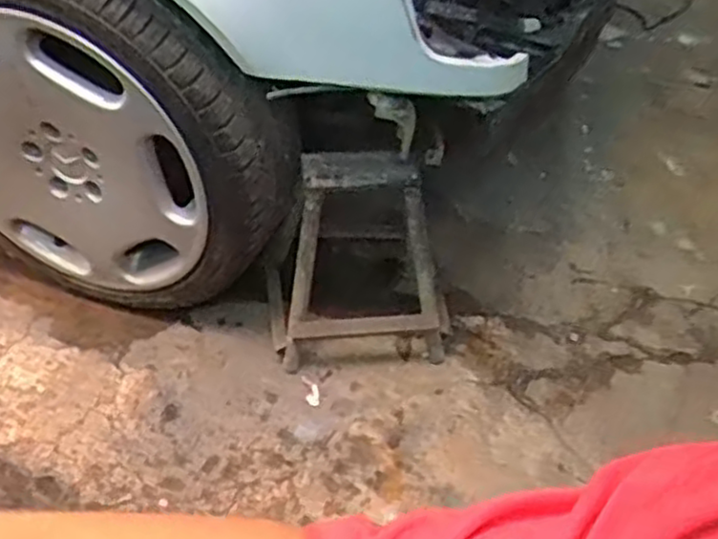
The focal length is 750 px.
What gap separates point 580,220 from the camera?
1585 mm

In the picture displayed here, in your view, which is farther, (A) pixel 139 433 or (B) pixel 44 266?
(B) pixel 44 266

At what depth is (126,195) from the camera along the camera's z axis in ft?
3.74

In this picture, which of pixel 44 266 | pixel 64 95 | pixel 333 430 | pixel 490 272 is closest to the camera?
pixel 64 95

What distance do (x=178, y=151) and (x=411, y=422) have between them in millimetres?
541

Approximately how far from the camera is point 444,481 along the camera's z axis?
110.4 centimetres

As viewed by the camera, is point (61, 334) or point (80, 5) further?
point (61, 334)

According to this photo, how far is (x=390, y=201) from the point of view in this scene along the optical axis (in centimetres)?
119.4

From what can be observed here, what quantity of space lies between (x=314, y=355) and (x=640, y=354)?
584 mm

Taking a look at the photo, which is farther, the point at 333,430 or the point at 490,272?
the point at 490,272

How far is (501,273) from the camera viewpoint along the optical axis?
4.819 feet

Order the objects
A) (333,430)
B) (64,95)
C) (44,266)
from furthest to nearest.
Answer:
(44,266)
(333,430)
(64,95)

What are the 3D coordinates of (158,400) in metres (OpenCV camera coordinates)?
(-0.317, 0.207, 1.183)

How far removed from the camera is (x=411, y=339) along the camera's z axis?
1279 mm

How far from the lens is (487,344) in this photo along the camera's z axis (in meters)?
1.33

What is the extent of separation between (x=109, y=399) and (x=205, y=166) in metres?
0.41

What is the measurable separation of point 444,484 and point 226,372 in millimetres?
389

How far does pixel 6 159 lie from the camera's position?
3.828 feet

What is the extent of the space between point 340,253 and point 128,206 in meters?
0.41

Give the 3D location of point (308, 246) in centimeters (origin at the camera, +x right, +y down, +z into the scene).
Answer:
(-7.7, -3.6, 114.9)

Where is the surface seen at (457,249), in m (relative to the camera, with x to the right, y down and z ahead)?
(0.185, -0.037, 1.408)

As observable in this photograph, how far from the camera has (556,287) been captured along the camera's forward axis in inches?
57.27

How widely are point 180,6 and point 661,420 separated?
96.9cm
